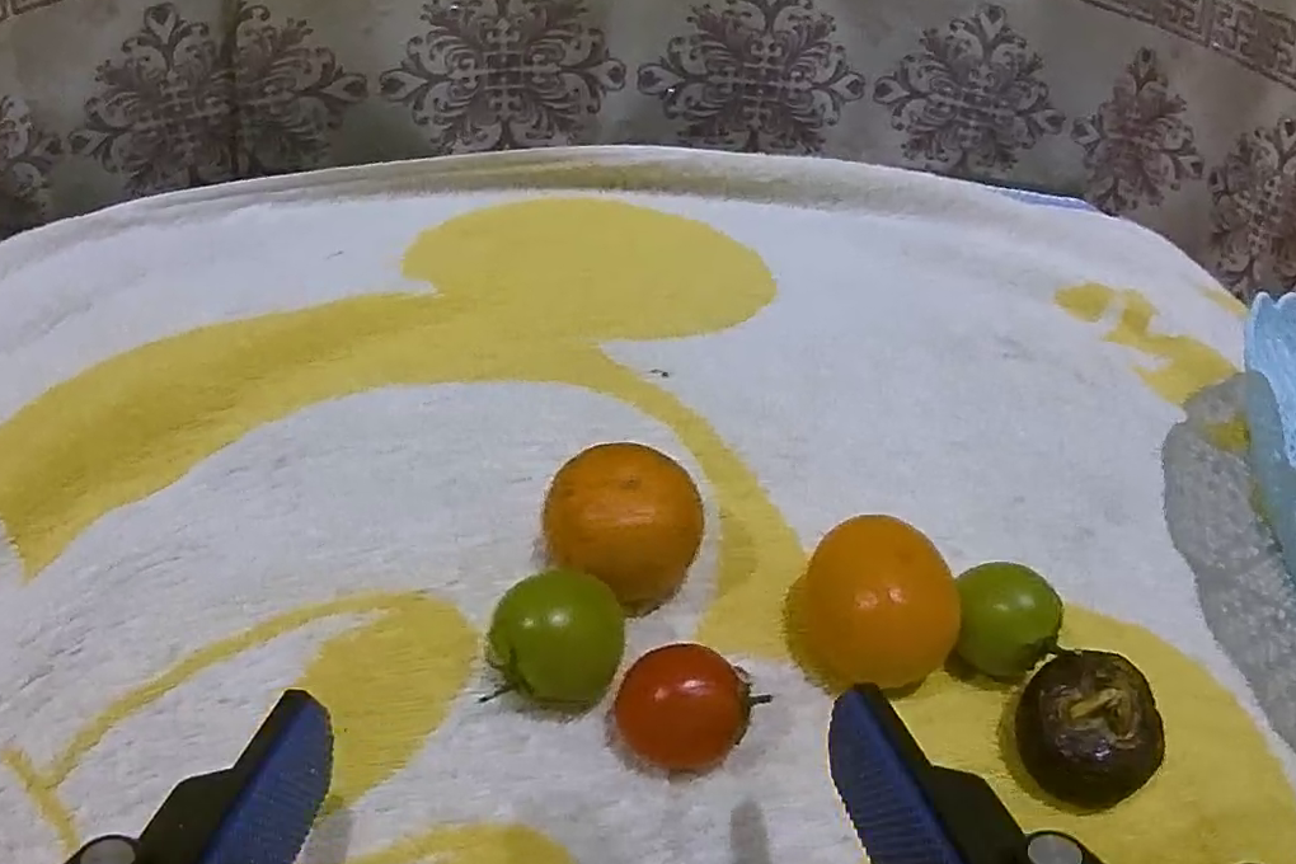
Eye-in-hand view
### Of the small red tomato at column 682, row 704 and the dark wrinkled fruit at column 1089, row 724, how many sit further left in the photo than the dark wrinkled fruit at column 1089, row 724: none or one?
one

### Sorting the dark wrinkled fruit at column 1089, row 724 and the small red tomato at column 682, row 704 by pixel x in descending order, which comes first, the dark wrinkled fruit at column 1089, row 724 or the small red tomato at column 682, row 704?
the dark wrinkled fruit

